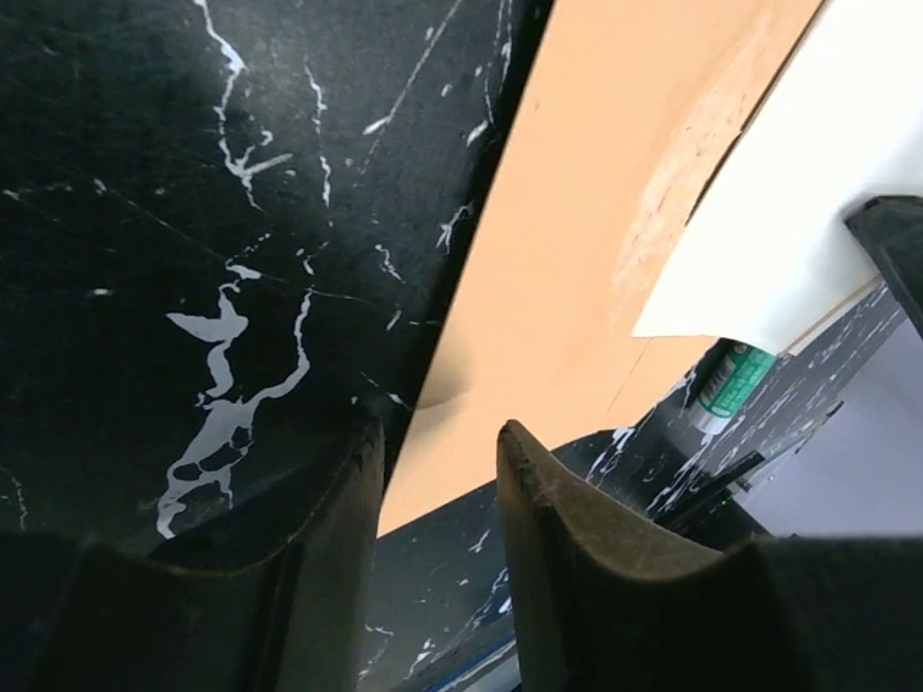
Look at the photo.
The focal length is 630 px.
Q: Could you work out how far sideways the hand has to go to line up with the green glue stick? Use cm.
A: That's 14.0 centimetres to the right.
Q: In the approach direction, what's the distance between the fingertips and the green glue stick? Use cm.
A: About 9.7 centimetres, forward only.
